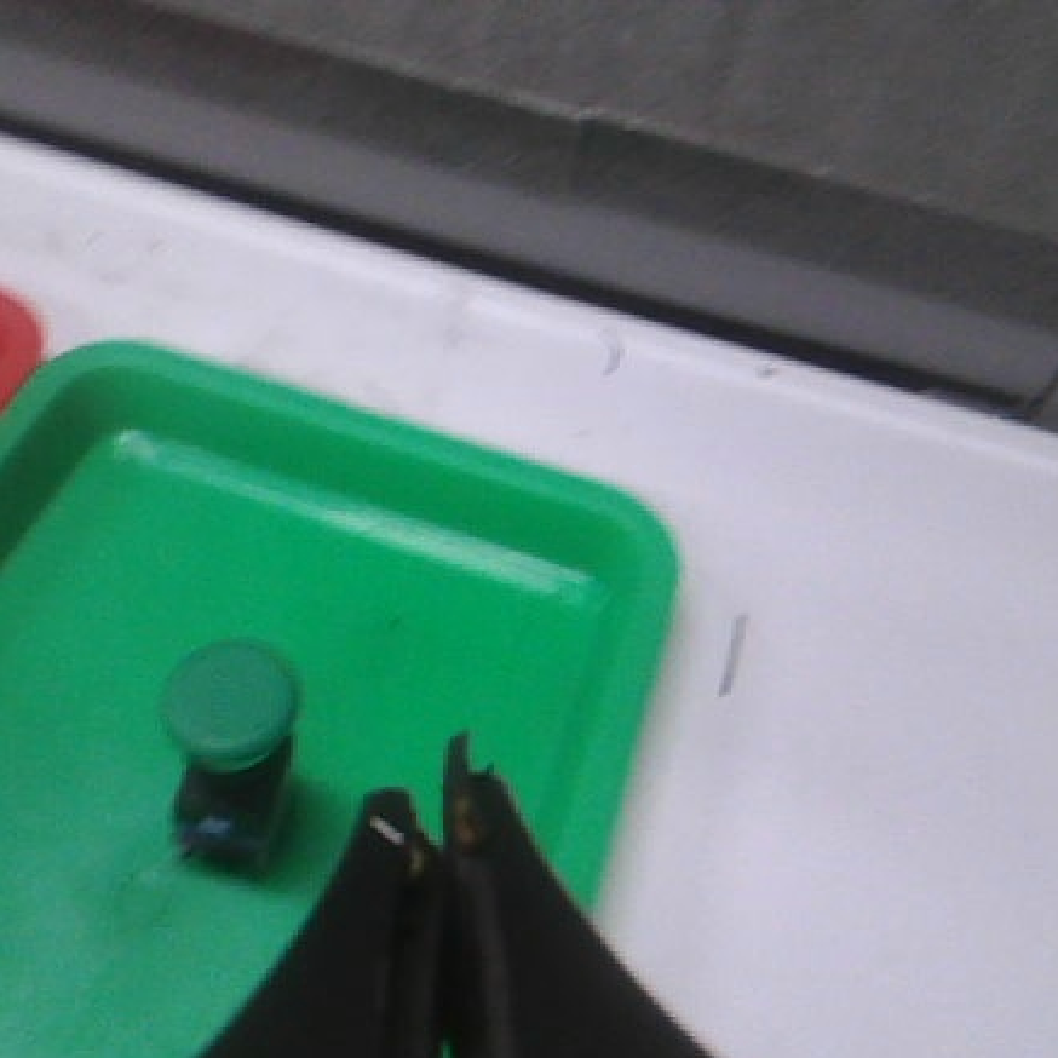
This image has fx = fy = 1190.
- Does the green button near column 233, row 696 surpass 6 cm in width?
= No
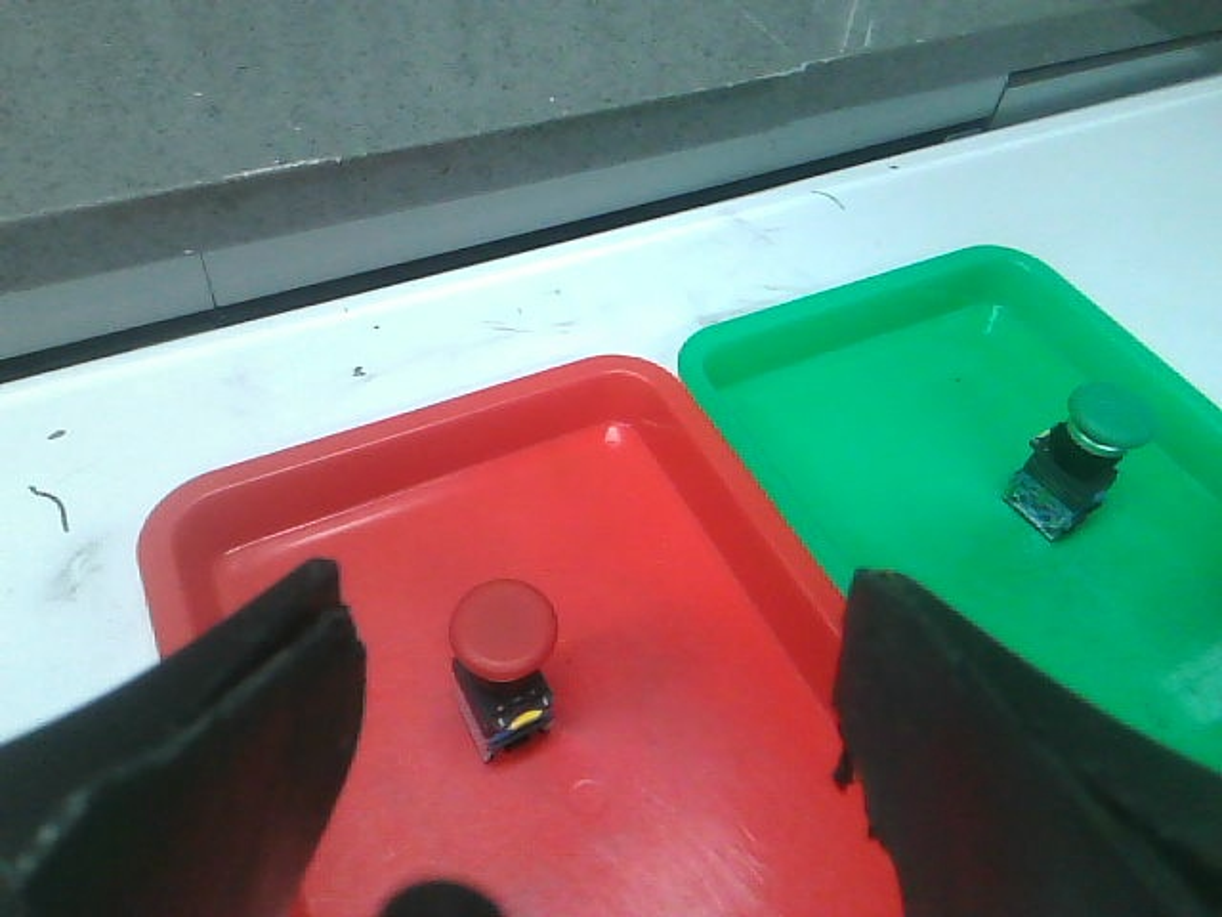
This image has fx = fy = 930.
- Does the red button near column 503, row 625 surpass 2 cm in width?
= Yes
